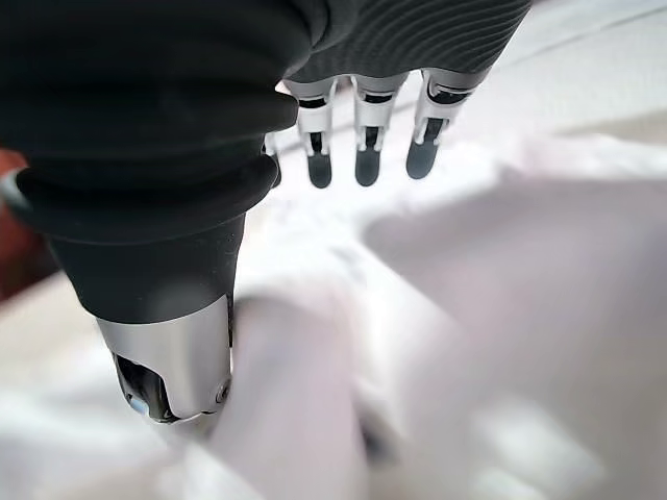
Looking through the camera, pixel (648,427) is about 9.0 centimetres away.
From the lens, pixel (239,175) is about 6.3 centimetres away.
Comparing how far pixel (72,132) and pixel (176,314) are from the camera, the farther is pixel (176,314).
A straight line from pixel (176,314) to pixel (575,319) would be 14.0 centimetres long.
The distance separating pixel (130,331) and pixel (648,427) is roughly 14.1 centimetres.
